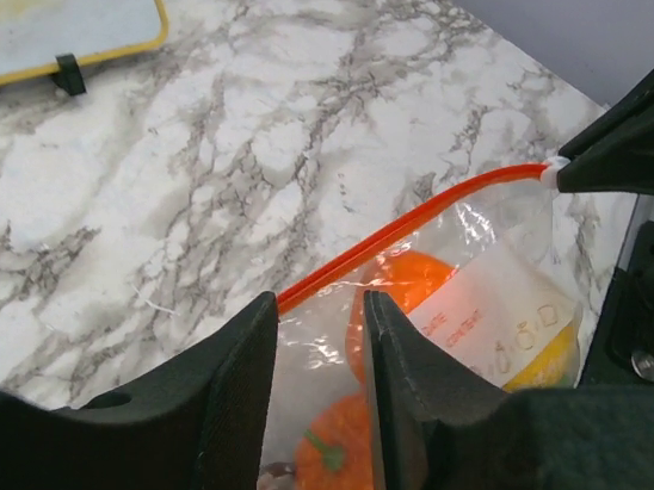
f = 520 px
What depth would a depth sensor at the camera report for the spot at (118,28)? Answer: 0.429 m.
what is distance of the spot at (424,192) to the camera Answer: 0.493 m.
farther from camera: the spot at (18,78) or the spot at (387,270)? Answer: The spot at (18,78).
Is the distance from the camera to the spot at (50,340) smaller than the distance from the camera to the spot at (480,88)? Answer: Yes.
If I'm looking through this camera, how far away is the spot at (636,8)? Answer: 0.610 m.
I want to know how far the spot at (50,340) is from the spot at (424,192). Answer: 0.332 m.
